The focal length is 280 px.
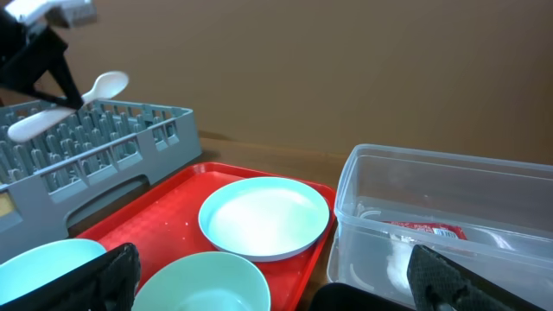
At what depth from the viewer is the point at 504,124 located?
482 millimetres

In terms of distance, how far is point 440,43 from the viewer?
1.540 feet

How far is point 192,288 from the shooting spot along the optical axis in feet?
0.94

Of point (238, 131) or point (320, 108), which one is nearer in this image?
point (320, 108)

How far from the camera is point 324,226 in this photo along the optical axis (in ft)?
1.21

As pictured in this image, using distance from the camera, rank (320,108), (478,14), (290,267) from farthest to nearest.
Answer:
(320,108)
(478,14)
(290,267)

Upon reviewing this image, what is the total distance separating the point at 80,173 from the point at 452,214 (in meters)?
0.53

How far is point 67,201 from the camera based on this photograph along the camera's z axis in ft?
1.27

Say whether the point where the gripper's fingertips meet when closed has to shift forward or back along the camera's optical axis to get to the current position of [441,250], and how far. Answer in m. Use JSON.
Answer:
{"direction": "forward", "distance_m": 0.133}

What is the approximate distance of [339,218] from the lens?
263mm

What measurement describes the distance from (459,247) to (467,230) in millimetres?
196

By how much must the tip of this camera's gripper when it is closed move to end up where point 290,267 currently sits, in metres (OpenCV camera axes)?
(0.020, 0.099, 0.236)

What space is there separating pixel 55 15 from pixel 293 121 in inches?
17.21

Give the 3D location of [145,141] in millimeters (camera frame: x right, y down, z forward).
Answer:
(-228, -24, 497)

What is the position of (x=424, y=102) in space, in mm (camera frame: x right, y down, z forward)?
(278, -96, 514)

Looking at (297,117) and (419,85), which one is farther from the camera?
(297,117)

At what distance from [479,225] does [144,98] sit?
78.5cm

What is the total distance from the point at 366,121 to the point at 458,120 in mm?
160

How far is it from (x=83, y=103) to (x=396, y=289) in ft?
1.38

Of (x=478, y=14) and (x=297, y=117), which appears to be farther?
(x=297, y=117)

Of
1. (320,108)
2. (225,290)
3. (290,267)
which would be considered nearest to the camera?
(225,290)

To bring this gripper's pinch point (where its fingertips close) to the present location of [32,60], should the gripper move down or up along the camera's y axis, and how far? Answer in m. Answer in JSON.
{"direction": "up", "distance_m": 0.127}

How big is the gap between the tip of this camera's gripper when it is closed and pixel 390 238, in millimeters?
181

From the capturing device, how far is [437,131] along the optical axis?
1.729 feet

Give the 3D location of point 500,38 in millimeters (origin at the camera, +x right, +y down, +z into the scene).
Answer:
(358, -183, 438)

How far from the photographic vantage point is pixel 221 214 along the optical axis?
0.42 meters

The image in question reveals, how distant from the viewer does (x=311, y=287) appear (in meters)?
0.30
